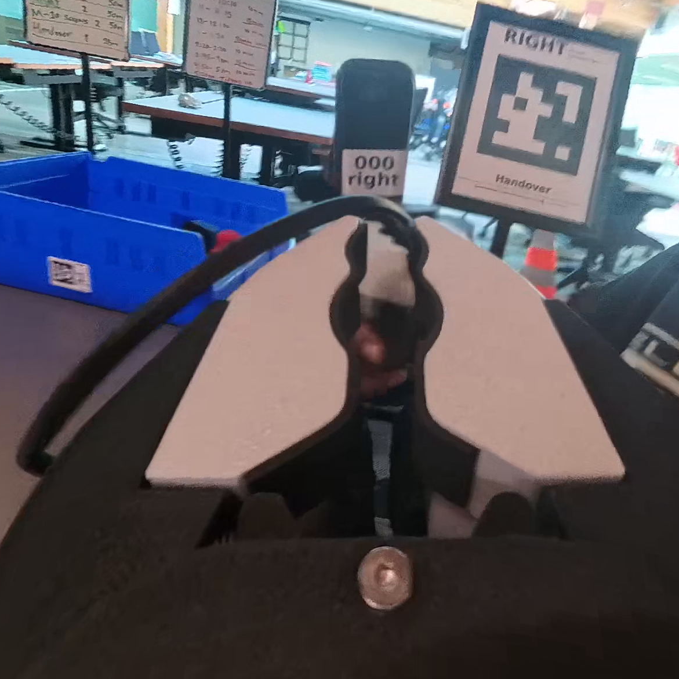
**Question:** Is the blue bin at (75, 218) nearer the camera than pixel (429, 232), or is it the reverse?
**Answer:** Of the two, the blue bin at (75, 218) and pixel (429, 232), the one nearest the camera is pixel (429, 232).

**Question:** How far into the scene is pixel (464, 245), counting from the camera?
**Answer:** Along the camera's viewing axis, pixel (464, 245) is 10.6cm out.

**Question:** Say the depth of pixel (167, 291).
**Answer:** The range from the camera to pixel (167, 291) is 11.2cm.

